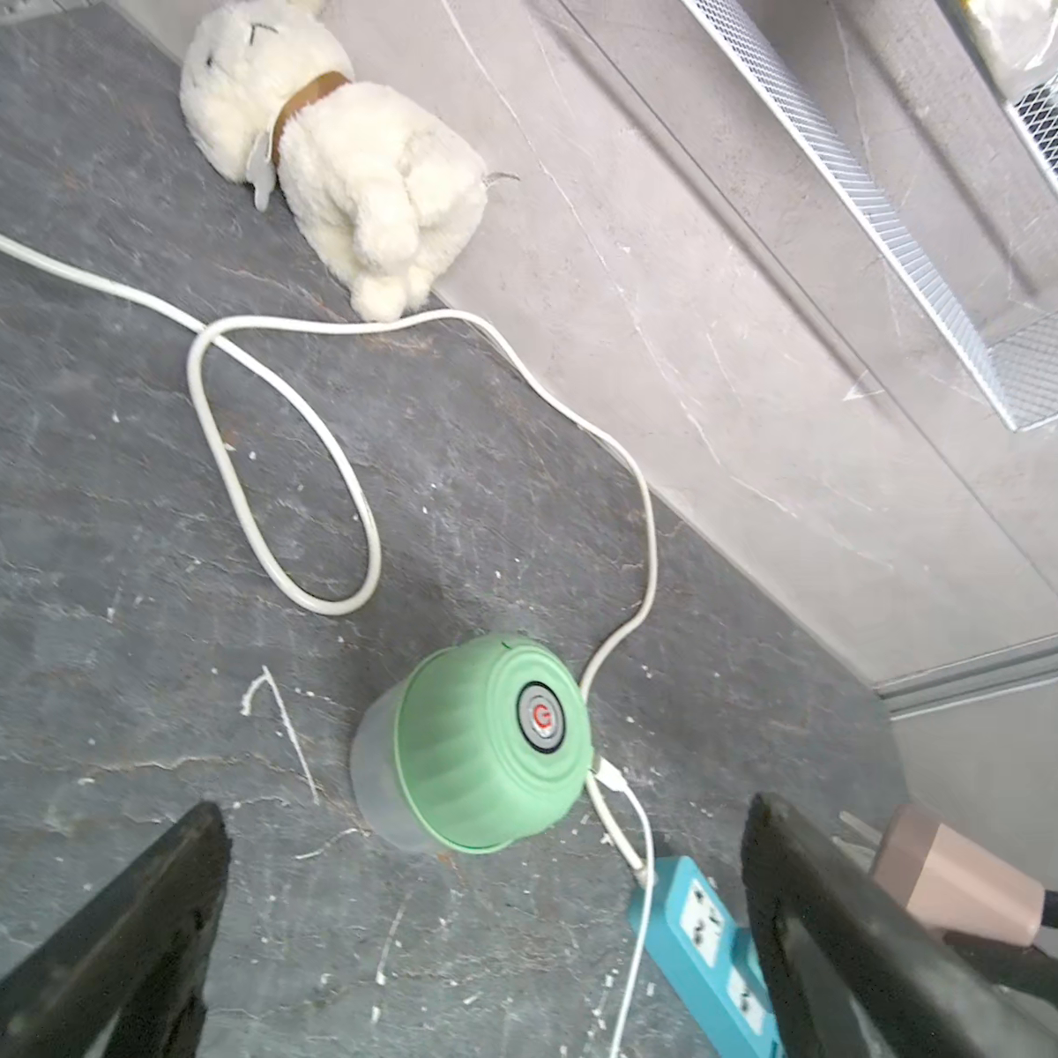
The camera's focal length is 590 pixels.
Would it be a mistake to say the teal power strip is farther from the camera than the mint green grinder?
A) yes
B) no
B) no
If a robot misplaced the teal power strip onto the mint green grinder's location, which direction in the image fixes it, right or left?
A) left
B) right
B) right
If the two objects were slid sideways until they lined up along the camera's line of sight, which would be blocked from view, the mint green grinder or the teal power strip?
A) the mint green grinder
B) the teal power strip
B) the teal power strip
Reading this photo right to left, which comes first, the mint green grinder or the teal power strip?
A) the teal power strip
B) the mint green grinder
A) the teal power strip
